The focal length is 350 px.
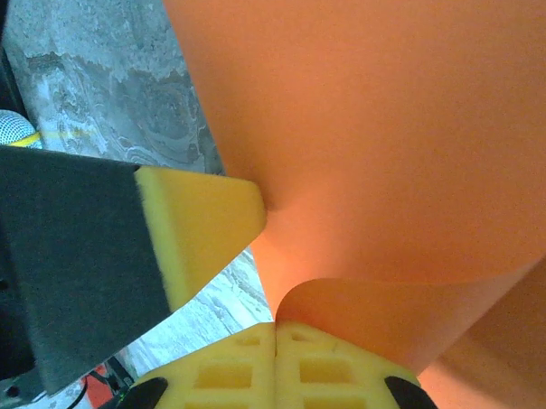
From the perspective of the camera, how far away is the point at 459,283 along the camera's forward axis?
0.07 meters

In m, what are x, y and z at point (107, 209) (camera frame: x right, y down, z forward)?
(-0.036, 0.001, 0.077)

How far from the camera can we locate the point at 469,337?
0.246 feet

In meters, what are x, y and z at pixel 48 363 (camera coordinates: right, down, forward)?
(-0.048, 0.034, 0.074)

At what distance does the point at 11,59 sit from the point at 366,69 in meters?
0.35

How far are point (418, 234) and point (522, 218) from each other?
20 mm

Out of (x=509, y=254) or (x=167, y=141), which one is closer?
(x=509, y=254)

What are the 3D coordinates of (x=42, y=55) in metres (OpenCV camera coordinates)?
(-0.156, -0.101, 0.237)

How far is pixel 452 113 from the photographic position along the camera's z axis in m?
0.06

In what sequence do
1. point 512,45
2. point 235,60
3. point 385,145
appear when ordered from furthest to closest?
point 235,60
point 385,145
point 512,45

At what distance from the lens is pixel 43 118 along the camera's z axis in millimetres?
294

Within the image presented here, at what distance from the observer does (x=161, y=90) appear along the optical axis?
0.454 feet

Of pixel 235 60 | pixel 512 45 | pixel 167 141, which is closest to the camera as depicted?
pixel 512 45

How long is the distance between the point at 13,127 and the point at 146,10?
246mm

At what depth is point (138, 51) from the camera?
0.14 metres

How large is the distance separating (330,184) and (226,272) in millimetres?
76

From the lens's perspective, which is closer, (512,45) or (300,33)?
(512,45)

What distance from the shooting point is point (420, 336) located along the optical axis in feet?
0.27

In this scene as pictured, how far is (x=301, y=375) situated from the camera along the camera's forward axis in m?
0.07

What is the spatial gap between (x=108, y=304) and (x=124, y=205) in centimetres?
2.2

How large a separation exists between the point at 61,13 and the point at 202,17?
0.13m

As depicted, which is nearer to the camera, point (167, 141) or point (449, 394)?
point (449, 394)

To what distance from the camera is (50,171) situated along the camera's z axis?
74 millimetres
